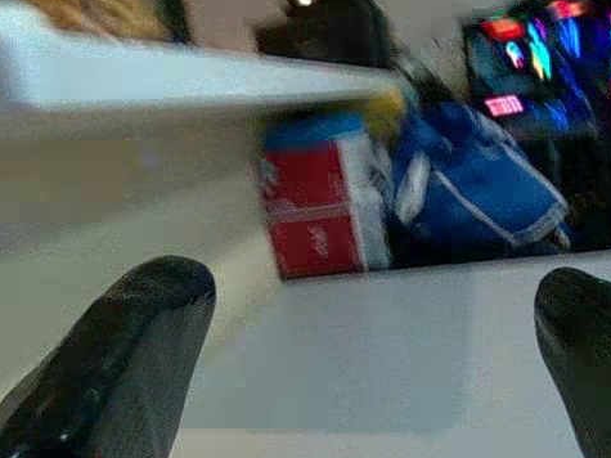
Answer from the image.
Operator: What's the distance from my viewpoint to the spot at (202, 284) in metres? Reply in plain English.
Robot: Depth: 0.095 meters.
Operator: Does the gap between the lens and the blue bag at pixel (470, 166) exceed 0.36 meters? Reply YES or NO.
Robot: YES
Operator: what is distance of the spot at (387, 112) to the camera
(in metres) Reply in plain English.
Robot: About 0.948 meters.
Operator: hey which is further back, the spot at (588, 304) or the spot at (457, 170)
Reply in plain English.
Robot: Looks like the spot at (457, 170).
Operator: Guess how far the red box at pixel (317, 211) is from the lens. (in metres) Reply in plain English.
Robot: Estimated at 0.858 meters.
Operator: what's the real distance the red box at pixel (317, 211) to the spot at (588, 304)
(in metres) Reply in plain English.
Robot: It comes to 0.778 meters.
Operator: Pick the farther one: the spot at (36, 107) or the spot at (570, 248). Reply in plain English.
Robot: The spot at (570, 248), it's more distant.
